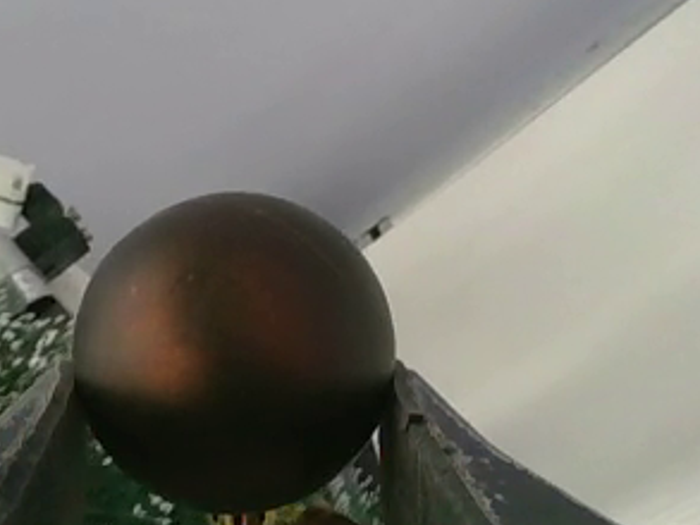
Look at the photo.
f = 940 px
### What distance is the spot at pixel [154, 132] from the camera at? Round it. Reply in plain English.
The spot at pixel [154, 132] has a depth from the camera of 66 centimetres.

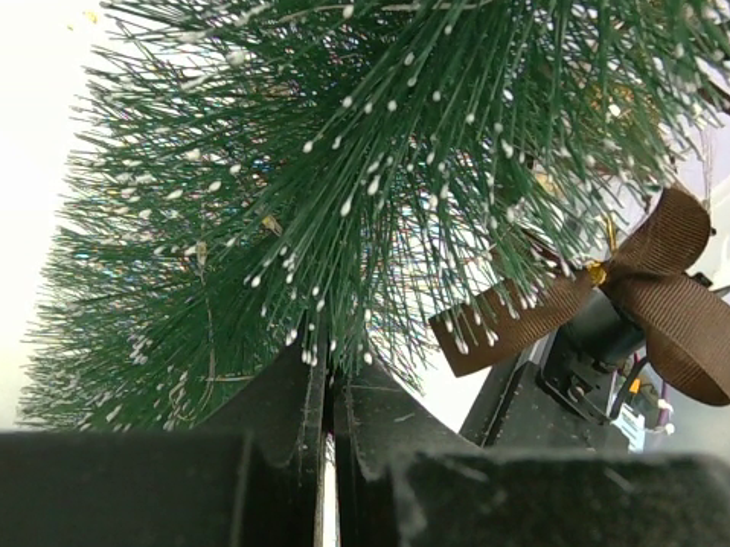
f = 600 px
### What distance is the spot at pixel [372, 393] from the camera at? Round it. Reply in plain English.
The spot at pixel [372, 393] has a depth from the camera of 9 centimetres.

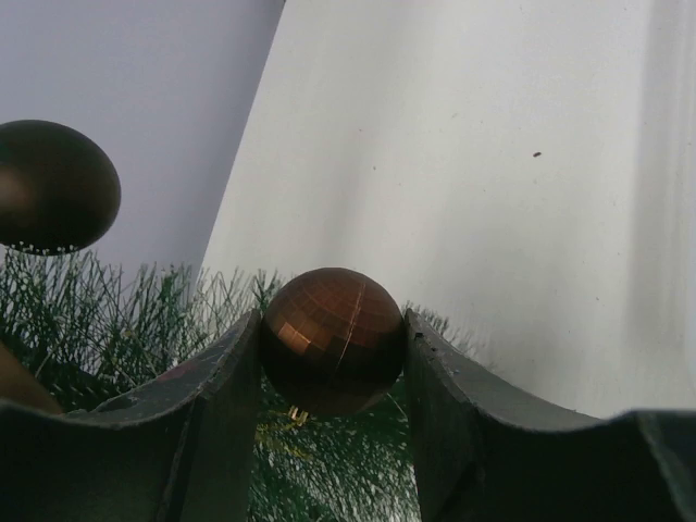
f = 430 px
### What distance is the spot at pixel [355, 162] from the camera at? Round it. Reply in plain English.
The spot at pixel [355, 162] has a depth from the camera of 48 centimetres.

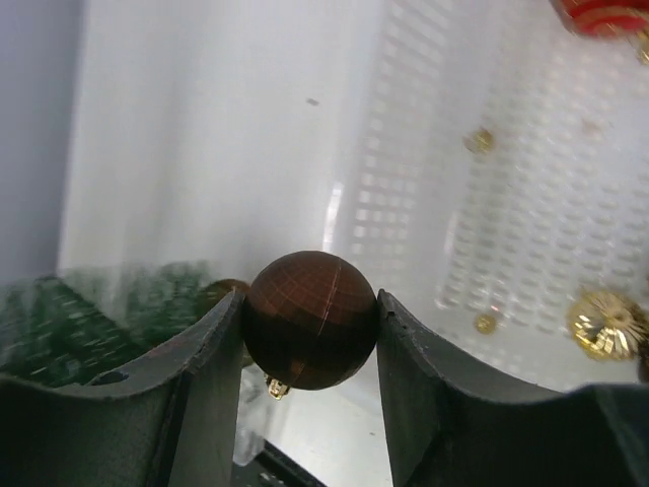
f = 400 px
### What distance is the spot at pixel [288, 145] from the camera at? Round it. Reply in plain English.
The spot at pixel [288, 145] has a depth from the camera of 37 centimetres.

